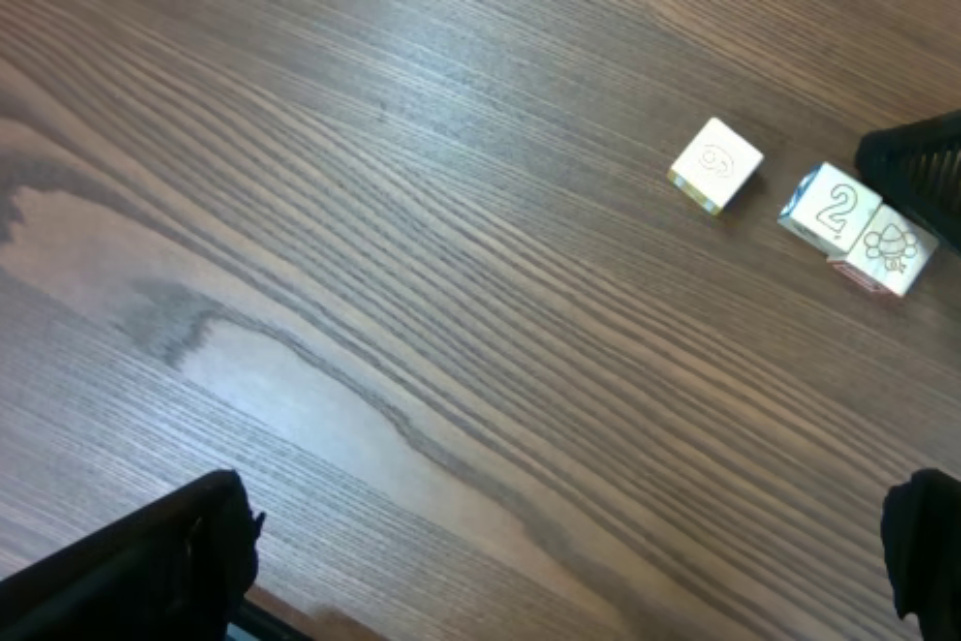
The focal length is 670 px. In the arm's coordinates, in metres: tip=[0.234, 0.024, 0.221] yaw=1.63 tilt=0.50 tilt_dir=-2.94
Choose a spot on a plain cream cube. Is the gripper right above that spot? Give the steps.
Plain cream cube: at (883, 265)
Spot straight below the gripper: (615, 360)
Offset right in the image ≈ 0.116 m
Offset up in the image ≈ 0.045 m
Image right, in the arm's axes = (cos(yaw), sin(yaw)) = (cos(1.63), sin(1.63)) = (-0.059, 0.998)
Image up, in the arm's axes = (-sin(yaw), cos(yaw)) = (-0.998, -0.059)
Move = offset right × image right + offset up × image up = 0.116 × (-0.059, 0.998) + 0.045 × (-0.998, -0.059) = (-0.052, 0.113) m
New position = tip + move = (0.234, 0.024) + (-0.052, 0.113) = (0.182, 0.137) m
Length of the move = √((-0.052)² + 0.113²) = 0.124 m
Lined up (within 0.02 m)? 0.124 ≥ 0.02, so no
